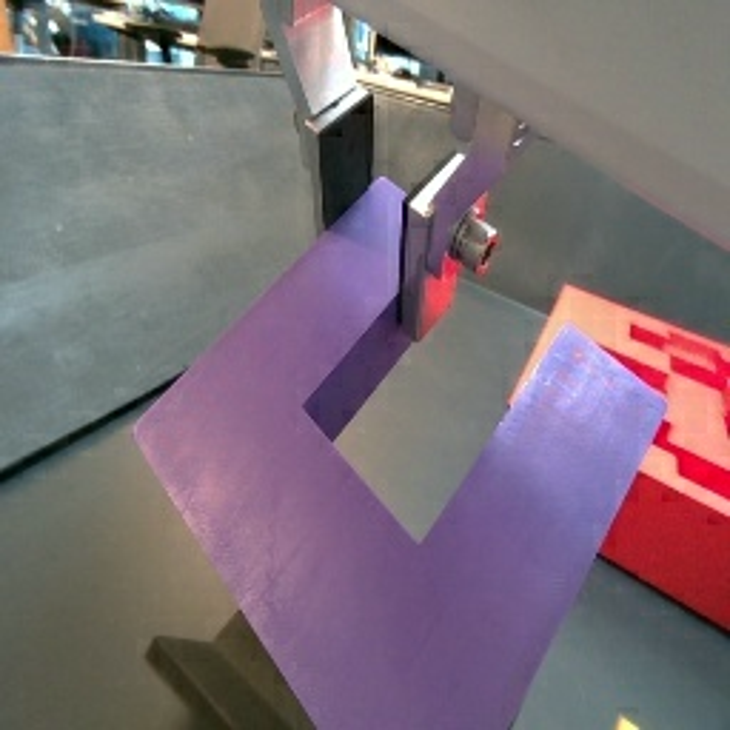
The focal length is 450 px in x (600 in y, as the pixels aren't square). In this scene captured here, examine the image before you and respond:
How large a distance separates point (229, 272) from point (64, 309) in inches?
5.34

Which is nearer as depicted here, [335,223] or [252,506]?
[252,506]

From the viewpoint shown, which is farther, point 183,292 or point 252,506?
point 183,292

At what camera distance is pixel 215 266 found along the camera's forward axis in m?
0.386

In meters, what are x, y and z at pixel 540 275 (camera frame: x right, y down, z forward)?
(0.225, -0.082, 0.543)

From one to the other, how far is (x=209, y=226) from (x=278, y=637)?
348mm

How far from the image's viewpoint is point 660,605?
0.255 meters

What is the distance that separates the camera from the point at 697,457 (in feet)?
0.943

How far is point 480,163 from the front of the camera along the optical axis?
10.4cm

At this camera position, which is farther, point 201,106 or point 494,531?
point 201,106

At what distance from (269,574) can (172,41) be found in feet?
7.109

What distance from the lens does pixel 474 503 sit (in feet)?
0.339

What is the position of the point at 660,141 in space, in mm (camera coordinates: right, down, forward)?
(38, -21, 55)

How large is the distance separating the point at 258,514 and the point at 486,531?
0.053 meters

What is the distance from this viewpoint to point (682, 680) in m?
0.224

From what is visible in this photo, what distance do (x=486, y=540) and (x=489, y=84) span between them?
0.231 ft

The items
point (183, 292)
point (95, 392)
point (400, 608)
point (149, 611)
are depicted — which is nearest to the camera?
point (400, 608)

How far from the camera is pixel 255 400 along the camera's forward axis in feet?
0.384

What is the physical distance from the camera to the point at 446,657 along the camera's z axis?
0.297ft

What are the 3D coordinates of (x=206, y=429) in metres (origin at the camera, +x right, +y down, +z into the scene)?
(-0.039, 0.012, 0.114)

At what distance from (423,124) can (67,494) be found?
512 mm

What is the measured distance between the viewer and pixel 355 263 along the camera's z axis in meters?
0.136

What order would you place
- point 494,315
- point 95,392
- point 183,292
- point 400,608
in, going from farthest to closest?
point 494,315 → point 183,292 → point 95,392 → point 400,608
